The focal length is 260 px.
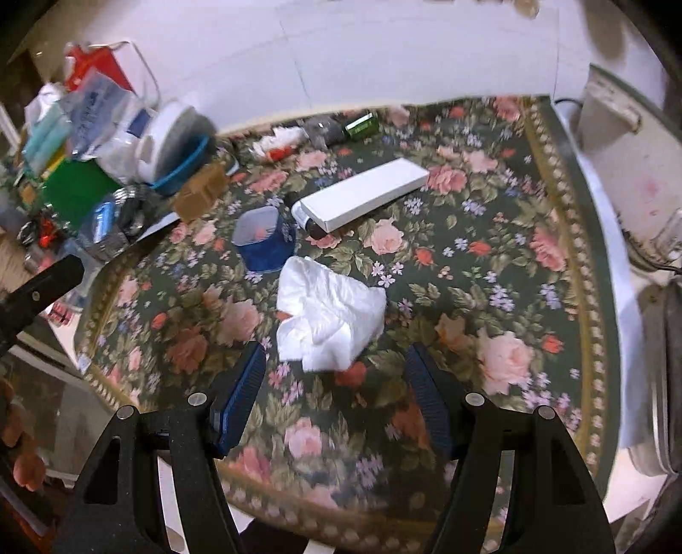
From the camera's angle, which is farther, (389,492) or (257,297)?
(257,297)

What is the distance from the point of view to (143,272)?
0.345 metres

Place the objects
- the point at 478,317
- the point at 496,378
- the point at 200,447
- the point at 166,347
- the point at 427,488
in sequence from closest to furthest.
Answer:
the point at 200,447 < the point at 427,488 < the point at 496,378 < the point at 478,317 < the point at 166,347

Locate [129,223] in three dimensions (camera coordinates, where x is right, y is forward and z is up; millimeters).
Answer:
(-368, 356, 104)

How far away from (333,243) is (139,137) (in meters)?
0.448

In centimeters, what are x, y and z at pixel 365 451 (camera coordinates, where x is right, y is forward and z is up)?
(2.5, 16.9, -13.1)

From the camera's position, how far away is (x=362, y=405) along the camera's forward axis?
0.618ft

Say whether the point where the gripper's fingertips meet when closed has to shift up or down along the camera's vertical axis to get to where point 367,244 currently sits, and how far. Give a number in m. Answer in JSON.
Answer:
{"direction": "up", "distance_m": 0.074}

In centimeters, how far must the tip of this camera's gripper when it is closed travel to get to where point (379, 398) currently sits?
8.9

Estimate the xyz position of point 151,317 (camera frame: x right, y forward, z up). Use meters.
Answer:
(-0.248, 0.292, -0.049)

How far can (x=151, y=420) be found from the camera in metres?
0.061

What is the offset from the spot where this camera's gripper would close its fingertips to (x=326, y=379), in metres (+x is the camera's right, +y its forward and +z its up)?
(-0.007, 0.077, -0.045)

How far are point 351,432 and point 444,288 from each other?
0.148m

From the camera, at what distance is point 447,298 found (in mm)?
217

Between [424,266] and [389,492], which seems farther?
[424,266]

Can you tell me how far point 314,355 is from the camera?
0.200 meters

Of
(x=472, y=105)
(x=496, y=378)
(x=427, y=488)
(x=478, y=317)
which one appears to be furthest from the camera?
(x=472, y=105)

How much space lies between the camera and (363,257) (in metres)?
0.259

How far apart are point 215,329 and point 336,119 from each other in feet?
1.193

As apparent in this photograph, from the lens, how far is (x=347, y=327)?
191 mm

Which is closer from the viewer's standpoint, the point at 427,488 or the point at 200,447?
the point at 200,447

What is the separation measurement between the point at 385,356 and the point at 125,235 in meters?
0.452

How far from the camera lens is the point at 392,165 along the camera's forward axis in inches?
11.46

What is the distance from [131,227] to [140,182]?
10.3cm

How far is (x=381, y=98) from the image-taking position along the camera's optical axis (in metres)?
0.345

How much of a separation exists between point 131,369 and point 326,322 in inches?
11.21

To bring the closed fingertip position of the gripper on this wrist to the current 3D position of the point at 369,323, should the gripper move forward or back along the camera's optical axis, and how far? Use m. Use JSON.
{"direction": "forward", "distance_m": 0.058}
